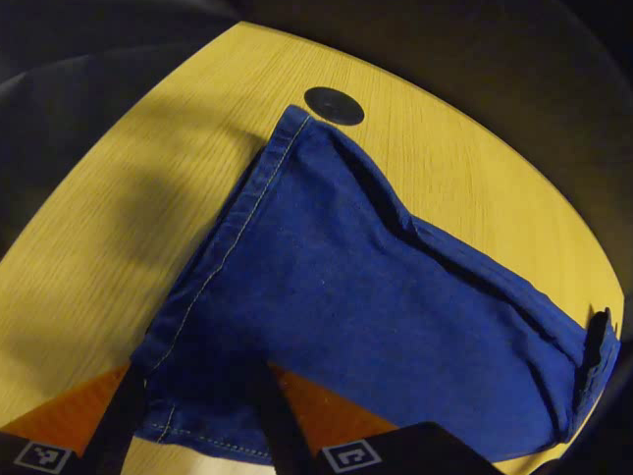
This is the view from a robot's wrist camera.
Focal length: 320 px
Prompt: Please compute the straight-line distance between the spot at pixel (416, 76) and the spot at pixel (362, 114). Give it in cm. Just the number.
Response: 11.8

Prompt: What depth does the camera see the spot at pixel (102, 173) at? Give it in cm. Just the number.
Response: 14.9

Prompt: Compare the spot at pixel (362, 114) with the spot at pixel (328, 202): which one is closer to the camera?
Response: spot at pixel (328, 202)

Prompt: How far is the spot at pixel (188, 144) located from the spot at pixel (102, 173)? Give it in cm. Just the number.
Response: 5.8

Prompt: For this image, determine the depth of the spot at pixel (188, 144). Give it in cm. Just the number.
Response: 17.7

